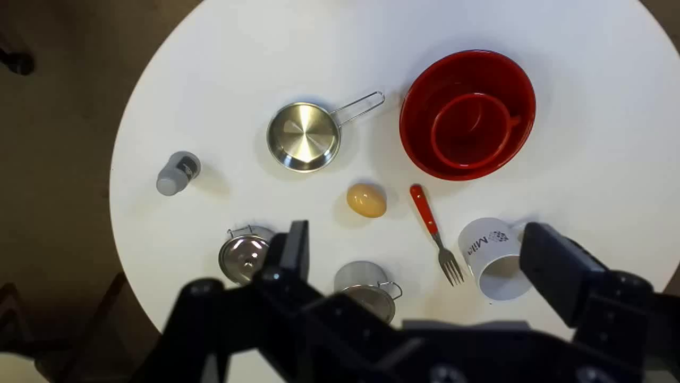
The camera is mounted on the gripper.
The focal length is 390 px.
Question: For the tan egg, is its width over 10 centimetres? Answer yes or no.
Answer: no

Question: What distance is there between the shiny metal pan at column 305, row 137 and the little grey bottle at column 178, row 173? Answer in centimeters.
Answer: 17.9 centimetres

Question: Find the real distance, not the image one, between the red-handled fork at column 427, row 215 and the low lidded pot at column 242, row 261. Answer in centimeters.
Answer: 29.6 centimetres

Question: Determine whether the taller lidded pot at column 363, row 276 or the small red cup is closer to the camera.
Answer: the small red cup

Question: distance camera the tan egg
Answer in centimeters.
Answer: 55.5 centimetres

